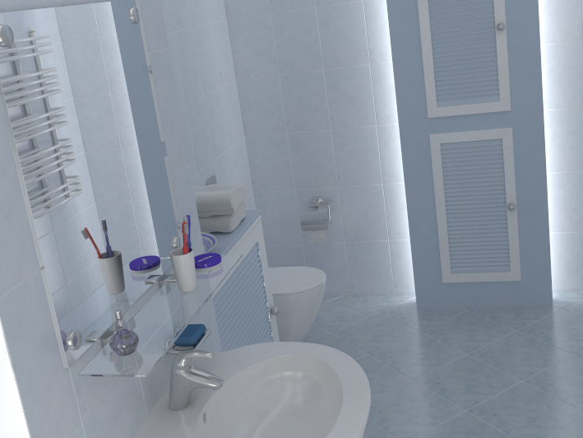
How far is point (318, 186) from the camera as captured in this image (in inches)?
164

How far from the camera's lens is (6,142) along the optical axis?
128cm

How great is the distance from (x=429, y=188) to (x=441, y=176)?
0.09 meters

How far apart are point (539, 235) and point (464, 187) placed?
17.6 inches

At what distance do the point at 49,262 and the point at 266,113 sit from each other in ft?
9.20

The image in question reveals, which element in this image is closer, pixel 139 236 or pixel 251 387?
pixel 139 236

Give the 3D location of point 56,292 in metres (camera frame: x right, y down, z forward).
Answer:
(-0.45, 0.14, 1.40)

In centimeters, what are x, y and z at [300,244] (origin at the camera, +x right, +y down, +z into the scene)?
(5, 15, 430)

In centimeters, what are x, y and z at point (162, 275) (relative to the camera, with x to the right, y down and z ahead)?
(-33, 14, 187)

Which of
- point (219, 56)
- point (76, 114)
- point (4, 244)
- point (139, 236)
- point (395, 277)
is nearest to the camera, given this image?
point (4, 244)

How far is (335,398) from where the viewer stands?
1.86 metres

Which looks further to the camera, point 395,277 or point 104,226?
point 395,277

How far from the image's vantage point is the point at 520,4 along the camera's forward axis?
3416mm

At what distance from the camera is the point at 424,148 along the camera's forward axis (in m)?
3.74

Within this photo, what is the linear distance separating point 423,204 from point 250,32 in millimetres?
1324

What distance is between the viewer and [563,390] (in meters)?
3.13

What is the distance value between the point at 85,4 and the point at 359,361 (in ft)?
8.09

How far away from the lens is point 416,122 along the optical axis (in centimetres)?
371

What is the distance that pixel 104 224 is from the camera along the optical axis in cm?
159

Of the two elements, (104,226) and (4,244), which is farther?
(104,226)

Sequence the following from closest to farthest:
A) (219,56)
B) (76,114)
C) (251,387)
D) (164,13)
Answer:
(76,114)
(251,387)
(164,13)
(219,56)

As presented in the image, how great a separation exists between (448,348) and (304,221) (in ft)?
3.43

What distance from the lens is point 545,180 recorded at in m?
3.66
